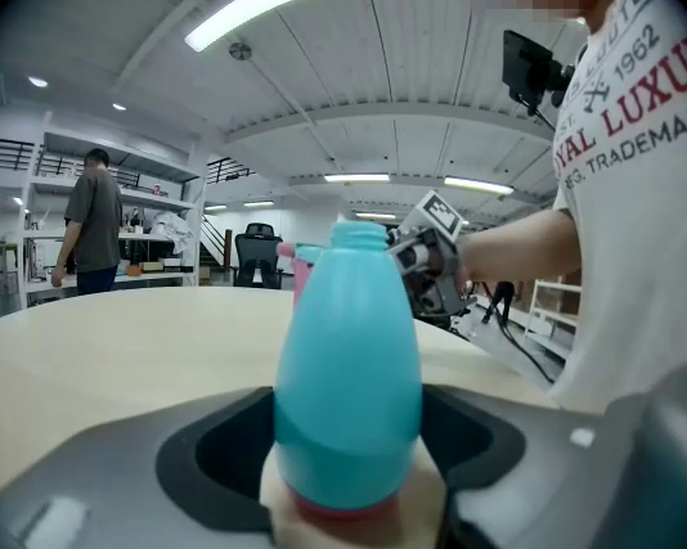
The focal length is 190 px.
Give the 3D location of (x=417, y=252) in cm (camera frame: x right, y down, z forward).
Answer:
(8.9, -2.7, 22.6)

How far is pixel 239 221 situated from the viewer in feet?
17.863

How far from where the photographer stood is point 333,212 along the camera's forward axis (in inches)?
190.74

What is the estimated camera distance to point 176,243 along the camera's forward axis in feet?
5.895

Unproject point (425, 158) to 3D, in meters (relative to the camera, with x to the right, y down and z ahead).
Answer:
(1.410, -2.043, 3.021)

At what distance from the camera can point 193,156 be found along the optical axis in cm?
217.3

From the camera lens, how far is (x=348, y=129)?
8.346 ft

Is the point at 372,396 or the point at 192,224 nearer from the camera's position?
the point at 372,396

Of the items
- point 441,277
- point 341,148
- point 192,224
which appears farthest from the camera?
point 341,148

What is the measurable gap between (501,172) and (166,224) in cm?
501.7

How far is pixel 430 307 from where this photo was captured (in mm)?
245

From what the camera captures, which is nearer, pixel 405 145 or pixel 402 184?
pixel 405 145

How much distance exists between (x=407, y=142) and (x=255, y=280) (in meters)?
2.951

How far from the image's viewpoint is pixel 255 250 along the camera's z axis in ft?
6.546

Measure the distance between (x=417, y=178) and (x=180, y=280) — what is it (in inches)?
177.75

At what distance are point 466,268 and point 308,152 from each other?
385.4 cm

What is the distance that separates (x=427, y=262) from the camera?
9.12 inches

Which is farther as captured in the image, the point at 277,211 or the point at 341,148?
the point at 277,211

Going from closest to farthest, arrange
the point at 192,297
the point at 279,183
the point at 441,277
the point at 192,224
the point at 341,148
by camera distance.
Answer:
the point at 441,277
the point at 192,297
the point at 192,224
the point at 341,148
the point at 279,183

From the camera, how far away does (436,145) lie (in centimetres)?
258.1

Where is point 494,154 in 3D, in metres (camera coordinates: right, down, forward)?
(2.326, -1.913, 2.343)

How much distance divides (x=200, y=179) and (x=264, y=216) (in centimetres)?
322.8

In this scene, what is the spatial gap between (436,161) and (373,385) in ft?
12.882
